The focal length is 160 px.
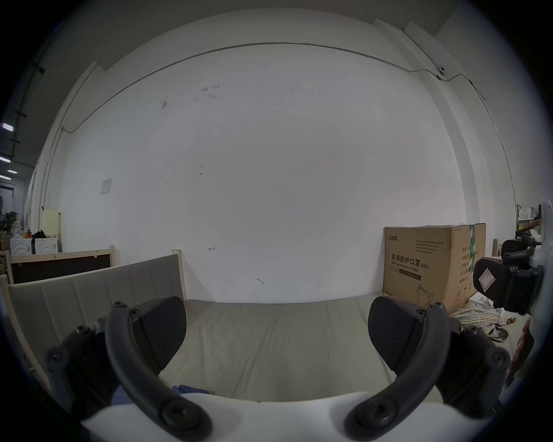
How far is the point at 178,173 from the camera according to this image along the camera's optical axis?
1.10 metres

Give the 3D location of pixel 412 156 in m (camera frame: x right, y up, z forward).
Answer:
(1.214, 0.587, 1.051)

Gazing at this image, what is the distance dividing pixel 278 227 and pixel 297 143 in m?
0.62

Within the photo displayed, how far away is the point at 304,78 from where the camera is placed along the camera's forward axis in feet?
3.68

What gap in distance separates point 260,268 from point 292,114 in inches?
46.31

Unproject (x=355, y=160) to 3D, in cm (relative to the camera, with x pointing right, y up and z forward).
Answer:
(58.6, 46.0, 107.8)

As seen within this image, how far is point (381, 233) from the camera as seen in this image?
3.452 ft

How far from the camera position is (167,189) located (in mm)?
1098

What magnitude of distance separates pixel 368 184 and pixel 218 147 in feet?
3.78

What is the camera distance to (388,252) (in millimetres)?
1009

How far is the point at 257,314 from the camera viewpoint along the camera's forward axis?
0.87 meters

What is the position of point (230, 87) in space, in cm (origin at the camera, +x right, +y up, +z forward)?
(-42.5, 124.2, 113.5)

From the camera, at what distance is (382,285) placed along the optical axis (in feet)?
3.38

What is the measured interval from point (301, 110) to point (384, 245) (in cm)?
123.4

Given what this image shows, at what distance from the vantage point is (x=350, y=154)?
3.546 ft

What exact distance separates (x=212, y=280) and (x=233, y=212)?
50.8 cm

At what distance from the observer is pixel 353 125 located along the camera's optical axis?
1089 millimetres

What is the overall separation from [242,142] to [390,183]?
118.3 cm
